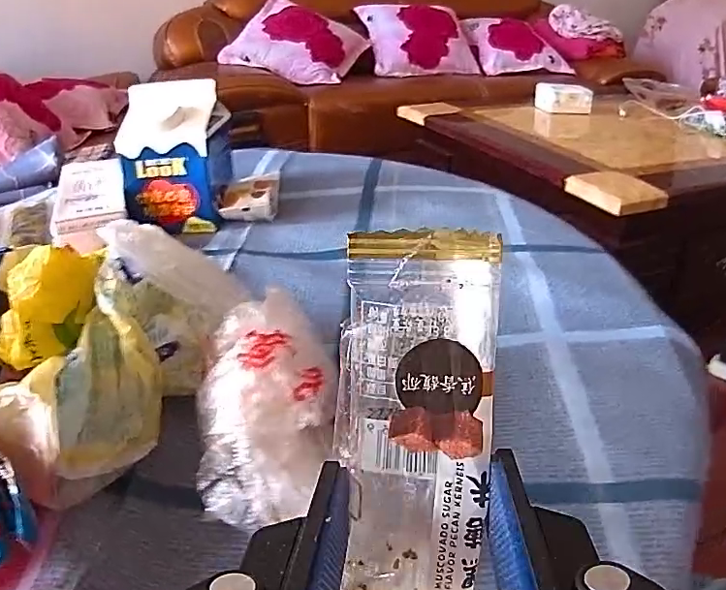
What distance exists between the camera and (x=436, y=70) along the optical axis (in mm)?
2264

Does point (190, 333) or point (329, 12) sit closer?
point (190, 333)

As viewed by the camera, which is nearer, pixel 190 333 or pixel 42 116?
pixel 190 333

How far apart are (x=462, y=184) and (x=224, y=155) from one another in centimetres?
18.9

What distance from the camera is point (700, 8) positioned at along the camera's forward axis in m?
2.839

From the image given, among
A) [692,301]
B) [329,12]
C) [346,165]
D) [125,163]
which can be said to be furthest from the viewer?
[329,12]

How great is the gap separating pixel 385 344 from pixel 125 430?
14.0cm

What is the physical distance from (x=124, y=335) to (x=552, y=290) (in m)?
0.221

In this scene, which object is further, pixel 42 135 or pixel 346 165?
pixel 42 135

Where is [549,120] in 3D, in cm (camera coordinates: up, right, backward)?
(43.5, 45.2, -138.6)

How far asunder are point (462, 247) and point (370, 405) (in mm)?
34

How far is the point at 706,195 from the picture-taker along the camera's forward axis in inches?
40.54

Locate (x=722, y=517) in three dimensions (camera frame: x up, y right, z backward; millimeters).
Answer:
(-382, 618, -848)

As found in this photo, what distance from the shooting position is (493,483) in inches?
4.15

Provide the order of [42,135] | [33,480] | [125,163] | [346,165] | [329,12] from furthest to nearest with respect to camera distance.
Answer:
1. [329,12]
2. [42,135]
3. [346,165]
4. [125,163]
5. [33,480]

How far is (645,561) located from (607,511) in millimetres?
24

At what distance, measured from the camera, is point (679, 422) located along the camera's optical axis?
223mm

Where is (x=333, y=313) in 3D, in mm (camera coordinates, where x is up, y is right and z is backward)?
(-10, -16, -322)

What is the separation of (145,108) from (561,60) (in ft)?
8.019

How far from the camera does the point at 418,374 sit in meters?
0.110

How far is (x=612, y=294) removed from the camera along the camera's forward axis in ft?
1.013

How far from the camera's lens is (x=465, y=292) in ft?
0.359

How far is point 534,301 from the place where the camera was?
1.022 feet
